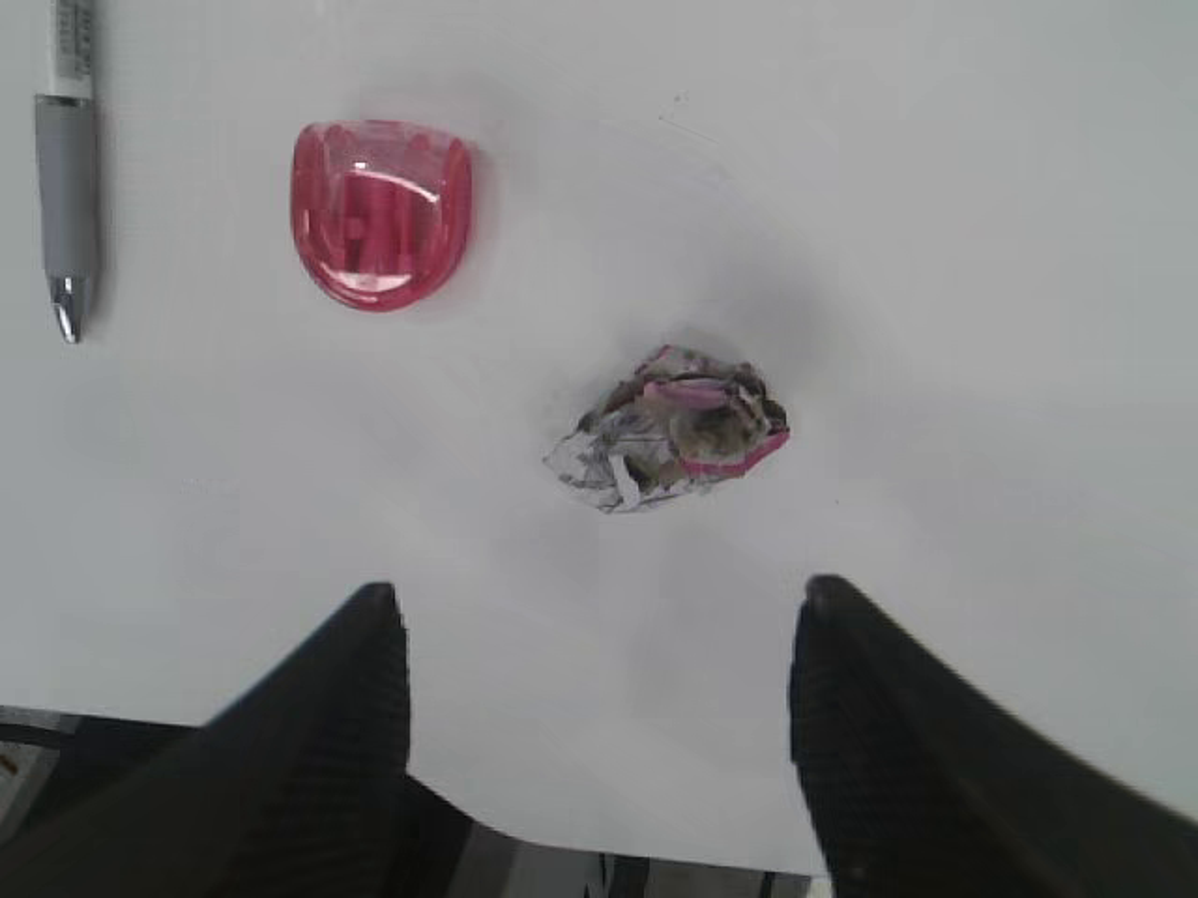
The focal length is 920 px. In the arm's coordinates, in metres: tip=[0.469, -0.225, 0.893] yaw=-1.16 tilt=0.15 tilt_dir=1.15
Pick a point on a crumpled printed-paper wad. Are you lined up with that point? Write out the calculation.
Crumpled printed-paper wad: at (669, 427)
Going straight down, the gripper lands at: (626, 405)
Gap right in the picture ≈ 0.010 m
Gap up in the picture ≈ -0.003 m
Picture right, in the arm's axes = (cos(yaw), sin(yaw)) = (cos(-1.16), sin(-1.16)) = (0.399, -0.917)
Picture up, in the arm's axes = (-sin(yaw), cos(yaw)) = (0.917, 0.399)
Move = gap right × picture right + gap up × picture up = 0.010 × (0.399, -0.917) + (-0.003) × (0.917, 0.399) = (0.001, -0.010) m
New position = tip + move = (0.469, -0.225) + (0.001, -0.010) = (0.470, -0.235) m
Distance to move = √(0.001² + (-0.010)²) = 0.010 m
Lined up (within 0.02 m)? 0.010 < 0.02, so yes
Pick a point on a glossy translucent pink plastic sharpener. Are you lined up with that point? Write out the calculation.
Glossy translucent pink plastic sharpener: at (379, 210)
Going straight down, the gripper lands at: (626, 405)
Gap right in the picture ≈ -0.054 m
Gap up in the picture ≈ 0.042 m
Picture right, in the arm's axes = (cos(yaw), sin(yaw)) = (cos(-1.16), sin(-1.16)) = (0.399, -0.917)
Picture up, in the arm's axes = (-sin(yaw), cos(yaw)) = (0.917, 0.399)
Move = gap right × picture right + gap up × picture up = -0.054 × (0.399, -0.917) + 0.042 × (0.917, 0.399) = (0.017, 0.066) m
New position = tip + move = (0.469, -0.225) + (0.017, 0.066) = (0.486, -0.159) m
Distance to move = √(0.017² + 0.066²) = 0.068 m
Lined up (within 0.02 m)? 0.068 ≥ 0.02, so no
